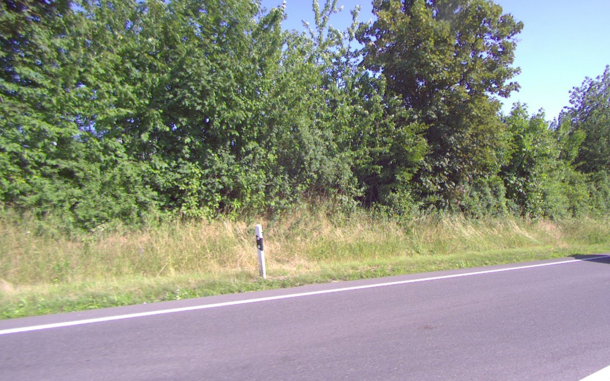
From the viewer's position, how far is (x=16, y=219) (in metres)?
8.13

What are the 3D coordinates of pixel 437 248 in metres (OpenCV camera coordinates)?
(4.29, 1.81, 12.07)

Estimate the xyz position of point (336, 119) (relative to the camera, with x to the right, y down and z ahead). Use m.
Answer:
(1.03, -2.24, 12.41)

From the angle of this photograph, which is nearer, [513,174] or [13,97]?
[13,97]

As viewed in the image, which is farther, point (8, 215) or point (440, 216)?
point (440, 216)

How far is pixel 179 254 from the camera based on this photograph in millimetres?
8349

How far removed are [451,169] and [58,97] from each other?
14.4 metres

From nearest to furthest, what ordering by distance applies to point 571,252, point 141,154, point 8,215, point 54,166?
1. point 8,215
2. point 54,166
3. point 141,154
4. point 571,252

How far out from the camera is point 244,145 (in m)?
11.3

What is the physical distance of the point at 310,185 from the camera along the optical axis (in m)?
12.9

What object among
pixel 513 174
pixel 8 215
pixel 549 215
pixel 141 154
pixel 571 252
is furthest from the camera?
pixel 549 215

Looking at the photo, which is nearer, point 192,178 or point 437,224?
point 192,178

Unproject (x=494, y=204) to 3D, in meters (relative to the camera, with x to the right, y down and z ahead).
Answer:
(8.63, 0.62, 17.02)

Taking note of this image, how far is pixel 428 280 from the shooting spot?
7.57 metres

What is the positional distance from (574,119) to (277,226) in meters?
26.7

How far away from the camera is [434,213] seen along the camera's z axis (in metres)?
14.3

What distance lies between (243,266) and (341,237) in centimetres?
471

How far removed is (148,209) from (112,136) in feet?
6.48

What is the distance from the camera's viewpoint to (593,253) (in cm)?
1263

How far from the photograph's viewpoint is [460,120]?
14.6 m

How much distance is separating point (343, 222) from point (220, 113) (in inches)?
207

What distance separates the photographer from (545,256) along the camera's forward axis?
11.8m

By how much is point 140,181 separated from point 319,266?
16.6ft
